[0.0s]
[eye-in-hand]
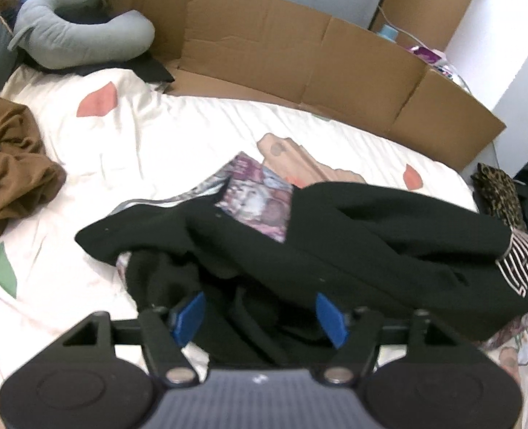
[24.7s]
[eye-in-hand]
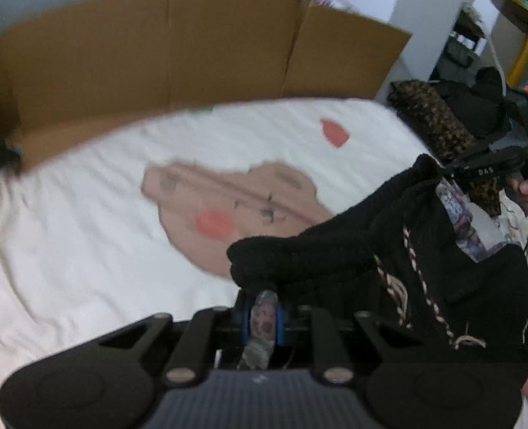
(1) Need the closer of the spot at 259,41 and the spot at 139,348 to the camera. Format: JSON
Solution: {"value": "spot at 139,348"}
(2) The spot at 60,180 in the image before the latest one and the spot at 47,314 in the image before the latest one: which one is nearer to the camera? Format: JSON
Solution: {"value": "spot at 47,314 in the image before the latest one"}
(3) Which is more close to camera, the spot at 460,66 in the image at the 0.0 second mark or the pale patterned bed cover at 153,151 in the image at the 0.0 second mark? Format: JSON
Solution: {"value": "pale patterned bed cover at 153,151 in the image at the 0.0 second mark"}
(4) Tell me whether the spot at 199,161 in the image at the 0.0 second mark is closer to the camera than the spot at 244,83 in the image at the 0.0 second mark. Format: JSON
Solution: {"value": true}
